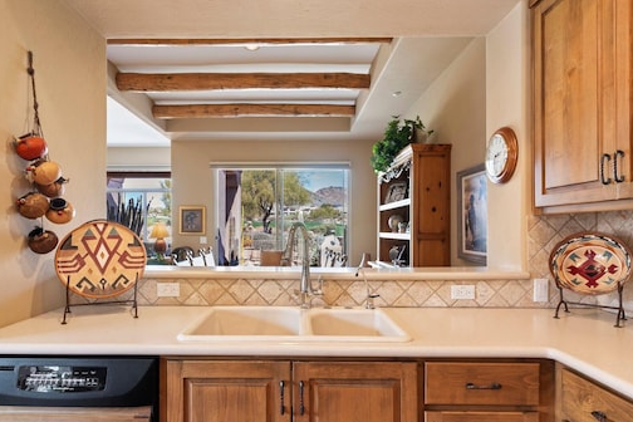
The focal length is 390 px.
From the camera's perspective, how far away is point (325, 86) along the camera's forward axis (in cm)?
395

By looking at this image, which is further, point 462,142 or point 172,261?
point 172,261

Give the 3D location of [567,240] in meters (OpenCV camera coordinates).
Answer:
(1.02, 0.12, 1.69)

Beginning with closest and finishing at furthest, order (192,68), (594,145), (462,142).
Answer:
(594,145) < (462,142) < (192,68)

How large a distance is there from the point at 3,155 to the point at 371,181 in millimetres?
5043

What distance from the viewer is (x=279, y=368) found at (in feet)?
3.97

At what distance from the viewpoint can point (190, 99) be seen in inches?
189

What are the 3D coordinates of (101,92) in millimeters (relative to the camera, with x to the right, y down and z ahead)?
(-1120, -615, 2000)

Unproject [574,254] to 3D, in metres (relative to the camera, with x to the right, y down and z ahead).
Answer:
(1.03, 0.18, 1.66)

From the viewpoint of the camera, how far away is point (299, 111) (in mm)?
4831

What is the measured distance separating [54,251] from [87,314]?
1.10ft

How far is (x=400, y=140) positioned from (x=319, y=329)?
2575 millimetres

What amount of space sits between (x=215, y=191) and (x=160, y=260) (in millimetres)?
1323

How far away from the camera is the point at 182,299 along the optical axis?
5.85 feet

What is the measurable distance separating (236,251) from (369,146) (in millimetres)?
2571

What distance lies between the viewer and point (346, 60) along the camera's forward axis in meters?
3.70

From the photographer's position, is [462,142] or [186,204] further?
[186,204]

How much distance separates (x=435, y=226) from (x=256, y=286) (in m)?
1.96

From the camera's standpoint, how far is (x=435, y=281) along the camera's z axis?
1.83 meters

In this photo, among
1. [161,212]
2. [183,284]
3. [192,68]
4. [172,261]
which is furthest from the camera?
[161,212]

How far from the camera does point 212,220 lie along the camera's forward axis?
19.6 ft

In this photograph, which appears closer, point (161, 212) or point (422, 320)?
point (422, 320)

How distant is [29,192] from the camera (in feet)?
4.83
